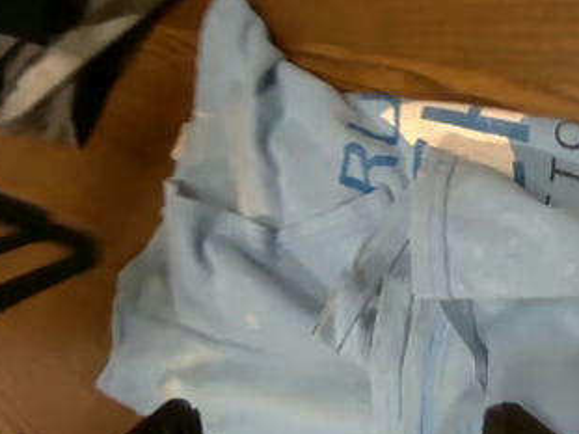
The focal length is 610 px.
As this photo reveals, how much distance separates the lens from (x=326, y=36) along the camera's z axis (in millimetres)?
351

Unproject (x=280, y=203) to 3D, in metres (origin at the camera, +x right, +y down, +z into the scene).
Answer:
(-0.004, -0.008, 0.350)

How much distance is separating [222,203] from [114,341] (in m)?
0.151

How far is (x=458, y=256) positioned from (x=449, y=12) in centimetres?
12.9

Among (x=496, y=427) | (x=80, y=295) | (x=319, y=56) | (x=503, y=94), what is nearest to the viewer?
(x=496, y=427)

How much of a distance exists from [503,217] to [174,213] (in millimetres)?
198

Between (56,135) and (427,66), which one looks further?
(56,135)

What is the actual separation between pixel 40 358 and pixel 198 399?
0.678 feet

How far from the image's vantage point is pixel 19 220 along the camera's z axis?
11.01 inches

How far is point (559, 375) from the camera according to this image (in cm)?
25.1

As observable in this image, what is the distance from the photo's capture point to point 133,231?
45.6cm

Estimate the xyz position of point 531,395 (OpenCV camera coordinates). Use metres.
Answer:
(0.106, 0.078, 0.256)

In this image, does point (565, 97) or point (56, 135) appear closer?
point (565, 97)

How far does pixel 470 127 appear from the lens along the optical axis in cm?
27.8

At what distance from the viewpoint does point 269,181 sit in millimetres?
350

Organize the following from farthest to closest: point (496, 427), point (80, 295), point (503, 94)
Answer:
point (80, 295) > point (503, 94) > point (496, 427)

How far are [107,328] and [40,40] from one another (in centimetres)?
21.1

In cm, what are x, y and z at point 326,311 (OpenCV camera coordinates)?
(1.9, 4.7, 30.2)

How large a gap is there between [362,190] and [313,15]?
120 millimetres

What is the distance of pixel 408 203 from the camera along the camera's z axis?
283 millimetres

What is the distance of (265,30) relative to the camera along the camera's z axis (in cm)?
36.5

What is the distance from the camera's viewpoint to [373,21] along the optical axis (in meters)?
0.331

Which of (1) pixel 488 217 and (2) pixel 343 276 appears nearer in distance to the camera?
(1) pixel 488 217
